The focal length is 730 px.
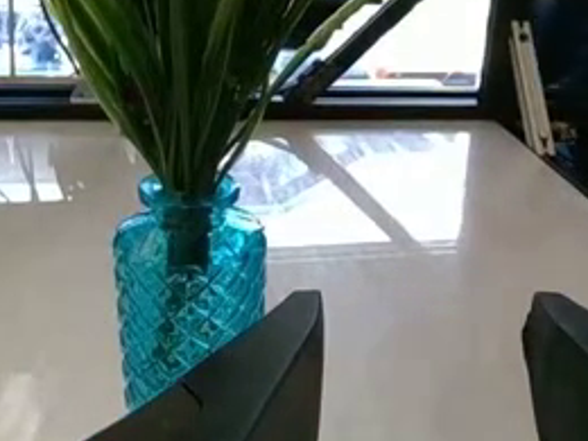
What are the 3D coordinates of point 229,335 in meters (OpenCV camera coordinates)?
(-0.023, 0.042, 0.271)

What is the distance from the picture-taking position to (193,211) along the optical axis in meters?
0.26

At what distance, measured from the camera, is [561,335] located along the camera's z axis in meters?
0.09

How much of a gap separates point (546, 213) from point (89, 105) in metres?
0.46

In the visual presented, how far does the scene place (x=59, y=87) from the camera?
2.625ft

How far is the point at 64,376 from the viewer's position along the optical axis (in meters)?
0.39

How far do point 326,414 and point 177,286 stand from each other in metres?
0.14

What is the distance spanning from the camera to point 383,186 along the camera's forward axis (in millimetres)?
628

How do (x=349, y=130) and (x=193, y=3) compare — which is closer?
(x=193, y=3)

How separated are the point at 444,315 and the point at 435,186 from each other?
0.21 meters

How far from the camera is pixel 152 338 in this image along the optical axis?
26.7 cm

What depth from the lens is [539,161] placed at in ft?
2.31

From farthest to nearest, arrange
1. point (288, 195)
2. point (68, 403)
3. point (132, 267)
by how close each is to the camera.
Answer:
point (288, 195) → point (68, 403) → point (132, 267)

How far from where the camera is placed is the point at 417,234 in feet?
1.80

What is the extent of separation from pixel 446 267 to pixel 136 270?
289 millimetres

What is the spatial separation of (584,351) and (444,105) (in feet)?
2.45

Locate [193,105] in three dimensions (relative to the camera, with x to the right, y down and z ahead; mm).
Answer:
(-31, -36, 231)

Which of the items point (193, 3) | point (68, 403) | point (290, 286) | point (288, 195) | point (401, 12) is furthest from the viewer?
point (401, 12)

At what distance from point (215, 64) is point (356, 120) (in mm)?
577

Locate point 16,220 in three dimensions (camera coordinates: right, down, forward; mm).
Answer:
(-196, -1, 544)

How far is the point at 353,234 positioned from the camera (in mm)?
545

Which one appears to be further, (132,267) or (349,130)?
(349,130)

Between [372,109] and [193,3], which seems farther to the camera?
[372,109]
